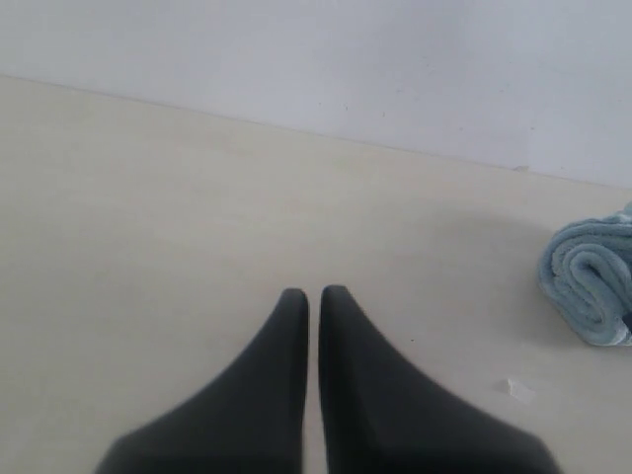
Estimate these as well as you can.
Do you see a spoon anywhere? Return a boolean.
False
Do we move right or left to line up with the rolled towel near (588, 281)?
Right
